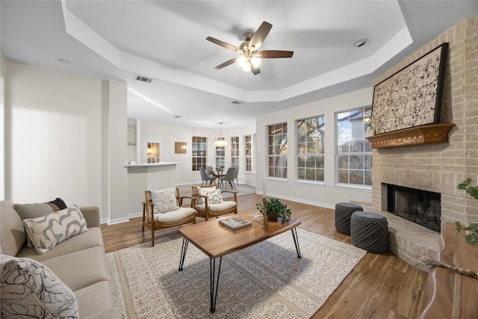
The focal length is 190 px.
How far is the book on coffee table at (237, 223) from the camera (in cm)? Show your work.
Endpoints: (219, 223), (251, 223)
True span ~ 38.1 cm
Apparent span = 251 - 219 = 32 px
Distance = focal length * true span / apparent span = 190 * 38.1 / 32 = 226.2 cm
